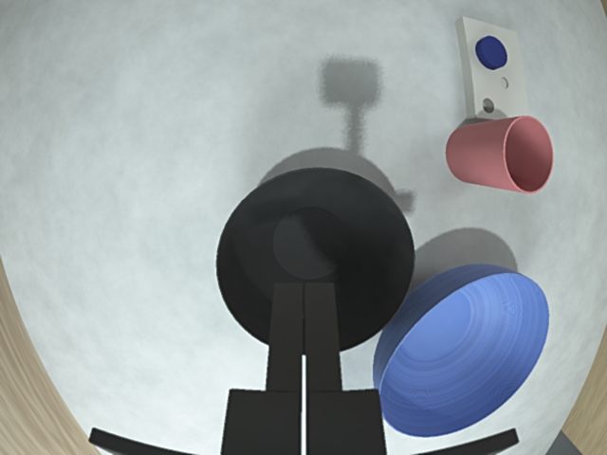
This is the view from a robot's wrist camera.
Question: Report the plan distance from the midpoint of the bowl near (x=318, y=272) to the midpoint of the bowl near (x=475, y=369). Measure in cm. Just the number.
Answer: 19

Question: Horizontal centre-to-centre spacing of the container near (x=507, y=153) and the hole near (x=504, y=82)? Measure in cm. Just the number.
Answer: 10

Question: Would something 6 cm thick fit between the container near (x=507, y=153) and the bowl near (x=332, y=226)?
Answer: yes

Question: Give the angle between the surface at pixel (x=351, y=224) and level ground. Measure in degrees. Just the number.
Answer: 40

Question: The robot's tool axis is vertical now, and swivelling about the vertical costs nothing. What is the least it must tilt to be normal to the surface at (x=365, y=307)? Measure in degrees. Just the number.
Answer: 72

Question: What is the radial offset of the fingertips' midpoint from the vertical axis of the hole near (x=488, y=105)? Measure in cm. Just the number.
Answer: 24

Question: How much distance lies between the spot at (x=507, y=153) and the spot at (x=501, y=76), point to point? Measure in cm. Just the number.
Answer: 9

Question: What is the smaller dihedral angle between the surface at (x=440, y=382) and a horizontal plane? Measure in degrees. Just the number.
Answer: 46

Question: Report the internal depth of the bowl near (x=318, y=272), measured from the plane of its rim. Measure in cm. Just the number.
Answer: 8

